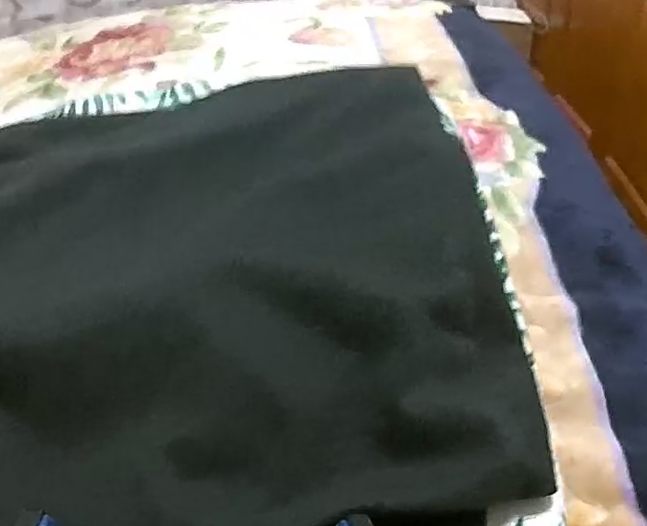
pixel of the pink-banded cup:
Not in frame
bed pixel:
(557, 355)
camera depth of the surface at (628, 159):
1.382 meters
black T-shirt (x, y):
(117, 318)
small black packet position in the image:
Not in this picture
